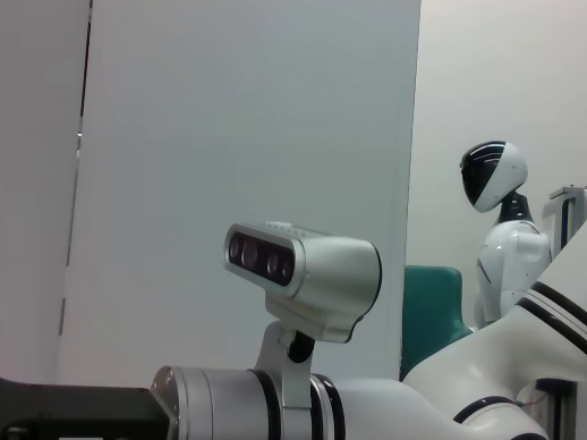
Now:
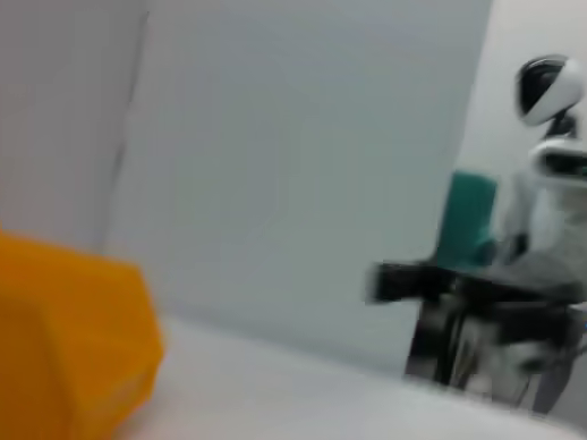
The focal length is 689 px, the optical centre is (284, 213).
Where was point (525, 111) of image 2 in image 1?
[474, 199]
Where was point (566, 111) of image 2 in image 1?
[514, 192]
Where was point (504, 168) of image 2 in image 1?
[467, 255]
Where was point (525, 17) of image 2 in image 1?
[458, 110]
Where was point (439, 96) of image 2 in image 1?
[376, 203]
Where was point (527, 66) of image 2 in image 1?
[468, 155]
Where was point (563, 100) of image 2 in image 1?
[509, 182]
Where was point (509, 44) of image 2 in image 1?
[448, 137]
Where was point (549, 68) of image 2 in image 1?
[490, 154]
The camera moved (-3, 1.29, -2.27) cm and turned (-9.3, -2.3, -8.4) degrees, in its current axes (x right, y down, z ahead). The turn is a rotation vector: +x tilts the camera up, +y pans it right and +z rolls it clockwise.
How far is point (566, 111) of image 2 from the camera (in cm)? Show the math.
In image 1: (514, 192)
Lens distortion: small
Corrected for the turn = (514, 192) rotated by (9.3, 2.3, 8.4) degrees = (558, 115)
Disparity in x = 558 - 566 = -8 px, too small to triangulate
Depth by eye ≈ 205.0 cm
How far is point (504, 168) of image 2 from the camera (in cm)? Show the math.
In image 1: (467, 255)
Lens distortion: small
Corrected for the turn = (467, 255) rotated by (9.3, 2.3, 8.4) degrees = (497, 172)
Disparity in x = 497 - 504 = -7 px, too small to triangulate
Depth by eye ≈ 241.2 cm
